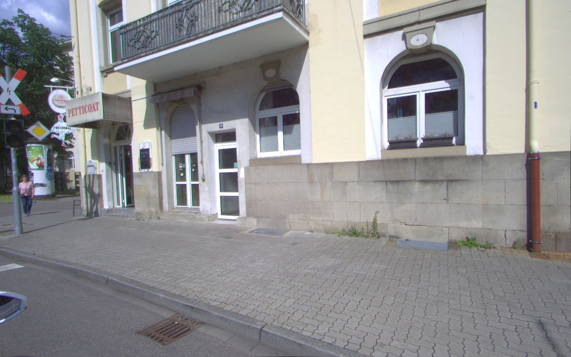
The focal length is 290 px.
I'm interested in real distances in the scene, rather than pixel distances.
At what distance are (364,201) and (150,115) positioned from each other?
7.14 metres

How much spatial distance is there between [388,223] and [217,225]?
4398 mm

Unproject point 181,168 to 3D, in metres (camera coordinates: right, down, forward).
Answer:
(-3.28, -0.45, 9.18)

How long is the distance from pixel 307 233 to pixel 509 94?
4442 millimetres

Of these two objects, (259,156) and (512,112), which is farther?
(259,156)

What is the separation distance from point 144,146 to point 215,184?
290cm

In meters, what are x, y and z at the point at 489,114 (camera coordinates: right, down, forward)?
(3.51, -1.15, 5.03)

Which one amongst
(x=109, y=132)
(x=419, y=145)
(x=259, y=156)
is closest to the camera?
(x=419, y=145)

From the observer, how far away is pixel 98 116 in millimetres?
8936

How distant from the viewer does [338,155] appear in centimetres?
636

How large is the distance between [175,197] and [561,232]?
30.3ft

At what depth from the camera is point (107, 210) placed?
10.5 metres

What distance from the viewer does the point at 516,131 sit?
487cm

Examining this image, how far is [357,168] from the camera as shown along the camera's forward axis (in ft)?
20.0

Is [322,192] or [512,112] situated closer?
[512,112]

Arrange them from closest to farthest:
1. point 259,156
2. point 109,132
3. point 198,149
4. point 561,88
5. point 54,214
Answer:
point 561,88, point 259,156, point 198,149, point 109,132, point 54,214

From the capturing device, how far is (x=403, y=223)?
572 centimetres

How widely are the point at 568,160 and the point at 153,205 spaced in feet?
32.4

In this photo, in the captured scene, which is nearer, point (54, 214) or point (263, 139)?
point (263, 139)

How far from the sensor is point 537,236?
15.2 feet

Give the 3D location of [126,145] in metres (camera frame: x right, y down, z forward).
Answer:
(-6.06, -1.38, 11.10)

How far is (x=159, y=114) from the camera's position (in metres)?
9.09

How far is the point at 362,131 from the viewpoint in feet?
19.9
